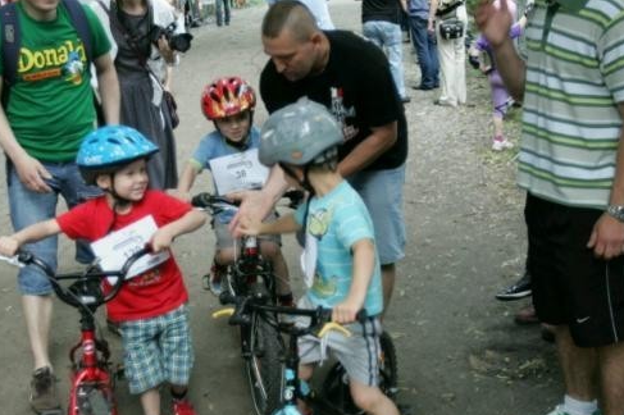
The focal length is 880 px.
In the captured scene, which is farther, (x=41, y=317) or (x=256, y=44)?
(x=256, y=44)

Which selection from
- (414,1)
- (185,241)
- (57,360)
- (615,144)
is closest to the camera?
(615,144)

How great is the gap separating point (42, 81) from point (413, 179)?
492 cm

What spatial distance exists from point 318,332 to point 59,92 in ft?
7.79

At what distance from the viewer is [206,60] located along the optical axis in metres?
19.4

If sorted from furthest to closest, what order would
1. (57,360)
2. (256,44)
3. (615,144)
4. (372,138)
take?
(256,44), (57,360), (372,138), (615,144)

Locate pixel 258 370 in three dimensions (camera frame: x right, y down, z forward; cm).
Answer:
(-27, 83, 440)

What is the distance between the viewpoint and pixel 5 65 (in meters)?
4.44

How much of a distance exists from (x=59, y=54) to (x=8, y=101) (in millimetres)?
369

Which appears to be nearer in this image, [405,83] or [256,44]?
[405,83]

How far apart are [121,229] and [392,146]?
4.41ft

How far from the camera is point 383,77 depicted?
13.3 ft

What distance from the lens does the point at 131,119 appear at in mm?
5802

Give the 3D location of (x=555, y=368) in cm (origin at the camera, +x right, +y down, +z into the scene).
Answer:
(132, 87, 478)

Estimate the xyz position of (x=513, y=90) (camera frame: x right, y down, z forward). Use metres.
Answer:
(0.88, -0.51, 3.92)

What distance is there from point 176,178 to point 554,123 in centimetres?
320

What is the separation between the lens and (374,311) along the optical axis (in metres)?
3.53

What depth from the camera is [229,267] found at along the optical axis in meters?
5.01

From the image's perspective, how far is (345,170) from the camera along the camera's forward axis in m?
4.06

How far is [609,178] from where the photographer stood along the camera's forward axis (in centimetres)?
345

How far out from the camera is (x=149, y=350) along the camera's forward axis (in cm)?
406

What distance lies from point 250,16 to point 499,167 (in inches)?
1010

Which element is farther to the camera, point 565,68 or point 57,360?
point 57,360
